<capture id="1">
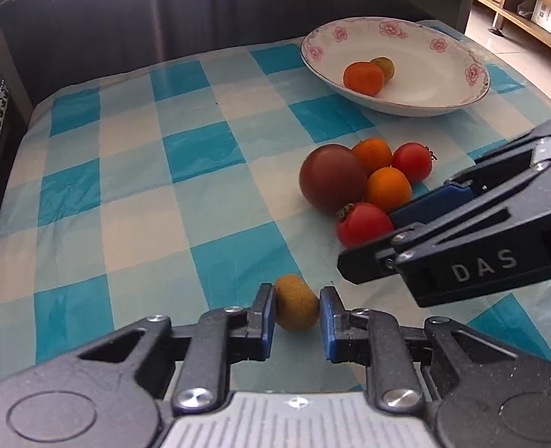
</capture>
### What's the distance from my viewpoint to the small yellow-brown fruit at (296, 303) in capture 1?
14.5 cm.

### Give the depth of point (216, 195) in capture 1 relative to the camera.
23.5 cm.

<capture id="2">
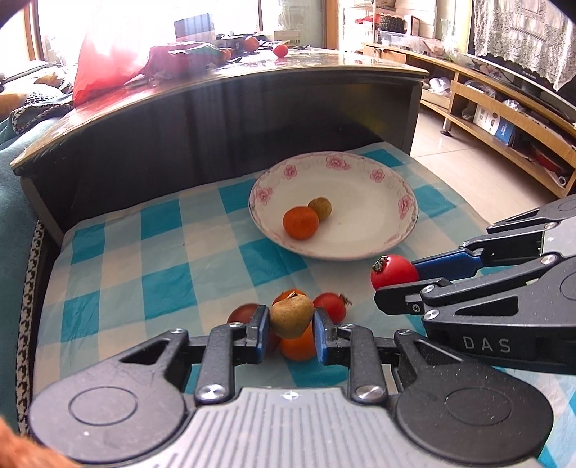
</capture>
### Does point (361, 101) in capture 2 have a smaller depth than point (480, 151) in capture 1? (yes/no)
No.

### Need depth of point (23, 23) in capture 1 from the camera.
23.6 cm.

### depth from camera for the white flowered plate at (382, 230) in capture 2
27.6 cm.

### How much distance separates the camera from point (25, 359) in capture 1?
15.7 cm.

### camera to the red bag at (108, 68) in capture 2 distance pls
39.0 cm.

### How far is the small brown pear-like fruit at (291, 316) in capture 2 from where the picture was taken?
14.0 cm.

